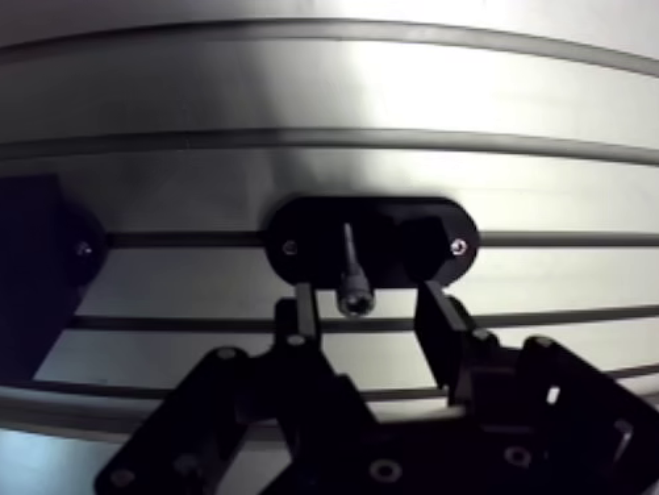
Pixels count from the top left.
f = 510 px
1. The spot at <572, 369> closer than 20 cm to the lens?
Yes.
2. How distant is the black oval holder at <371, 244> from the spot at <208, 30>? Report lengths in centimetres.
12.3 cm.
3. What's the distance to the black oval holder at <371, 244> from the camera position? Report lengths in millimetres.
236 mm.
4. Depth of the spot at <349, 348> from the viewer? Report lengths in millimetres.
273 mm.
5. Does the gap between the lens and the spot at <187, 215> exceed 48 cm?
No.
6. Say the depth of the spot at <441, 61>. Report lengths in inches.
8.4 in.
